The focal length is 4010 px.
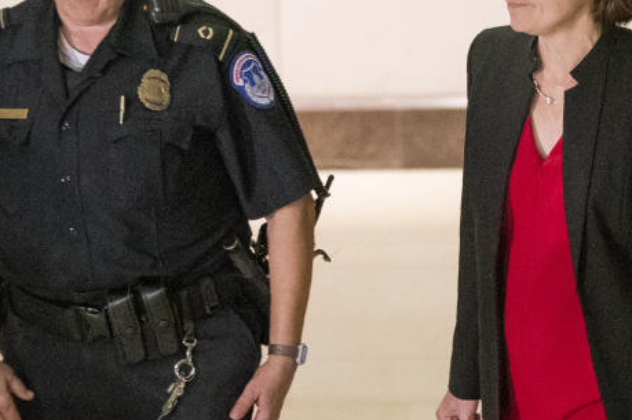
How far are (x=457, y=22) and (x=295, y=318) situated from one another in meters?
12.7

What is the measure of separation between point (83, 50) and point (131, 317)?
1.53 feet

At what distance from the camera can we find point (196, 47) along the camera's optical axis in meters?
6.82

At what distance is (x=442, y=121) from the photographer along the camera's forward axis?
1964 centimetres

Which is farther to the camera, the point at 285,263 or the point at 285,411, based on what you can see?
the point at 285,411

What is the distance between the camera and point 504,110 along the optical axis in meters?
6.52

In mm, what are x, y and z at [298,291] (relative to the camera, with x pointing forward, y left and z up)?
(6954, 31, -141)

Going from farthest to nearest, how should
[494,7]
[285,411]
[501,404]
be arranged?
1. [494,7]
2. [285,411]
3. [501,404]

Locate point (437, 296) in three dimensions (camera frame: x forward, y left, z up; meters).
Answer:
(15.12, -0.46, -0.33)

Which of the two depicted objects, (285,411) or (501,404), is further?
(285,411)

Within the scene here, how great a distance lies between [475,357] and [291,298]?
342mm

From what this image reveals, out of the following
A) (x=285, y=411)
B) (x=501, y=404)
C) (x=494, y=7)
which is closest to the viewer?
(x=501, y=404)

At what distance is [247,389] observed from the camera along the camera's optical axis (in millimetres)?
6939

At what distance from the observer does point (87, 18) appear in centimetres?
672

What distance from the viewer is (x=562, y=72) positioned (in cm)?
653

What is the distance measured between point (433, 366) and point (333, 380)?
396 mm

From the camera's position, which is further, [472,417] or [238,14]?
[238,14]

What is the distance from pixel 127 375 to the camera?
22.3 feet

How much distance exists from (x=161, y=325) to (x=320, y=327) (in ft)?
25.2

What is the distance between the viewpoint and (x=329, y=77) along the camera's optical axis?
781 inches

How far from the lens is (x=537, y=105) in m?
6.55

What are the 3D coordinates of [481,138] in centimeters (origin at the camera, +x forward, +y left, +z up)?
(658, -27, 12)

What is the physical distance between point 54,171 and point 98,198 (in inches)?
3.4
